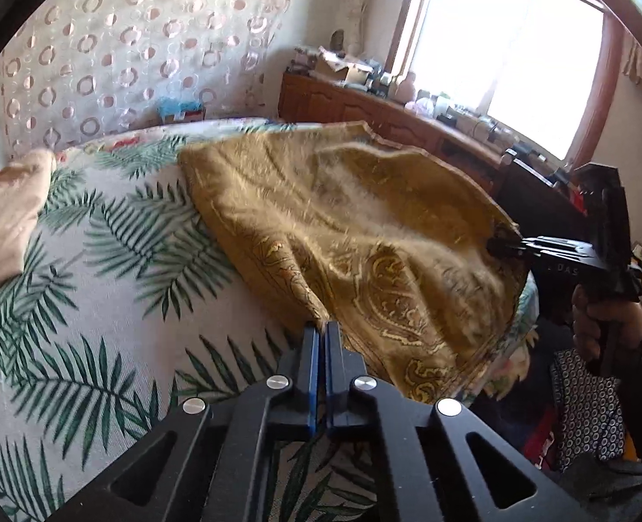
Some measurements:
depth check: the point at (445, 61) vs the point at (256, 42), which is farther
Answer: The point at (256, 42)
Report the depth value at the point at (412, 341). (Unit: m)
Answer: Approximately 0.14 m
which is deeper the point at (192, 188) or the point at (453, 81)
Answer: The point at (453, 81)
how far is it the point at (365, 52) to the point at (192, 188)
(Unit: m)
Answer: Approximately 2.05 m
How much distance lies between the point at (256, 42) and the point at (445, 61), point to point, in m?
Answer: Approximately 1.31 m
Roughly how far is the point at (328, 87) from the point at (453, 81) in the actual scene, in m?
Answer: Approximately 0.81 m
